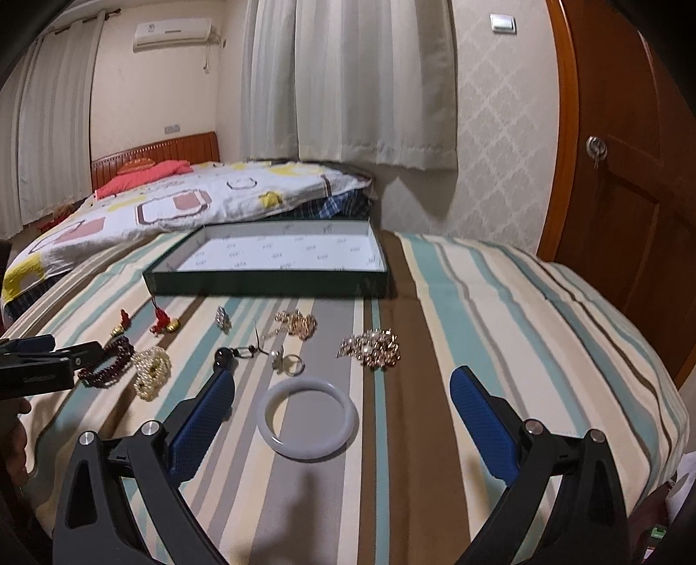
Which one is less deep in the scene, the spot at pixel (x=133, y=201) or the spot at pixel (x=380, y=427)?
The spot at pixel (x=380, y=427) sits closer.

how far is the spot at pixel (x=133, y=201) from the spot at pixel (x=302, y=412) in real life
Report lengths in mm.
1072 millimetres or so.

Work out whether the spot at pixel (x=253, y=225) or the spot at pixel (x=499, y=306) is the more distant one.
The spot at pixel (x=253, y=225), by depth.

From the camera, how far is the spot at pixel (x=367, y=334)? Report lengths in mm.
240 millimetres.

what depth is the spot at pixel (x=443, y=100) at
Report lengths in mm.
About 632 millimetres.

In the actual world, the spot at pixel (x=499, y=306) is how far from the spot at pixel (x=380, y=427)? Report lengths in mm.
Estimated: 227 millimetres.

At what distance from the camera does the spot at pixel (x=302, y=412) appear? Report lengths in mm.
Somewhere near 177 millimetres.

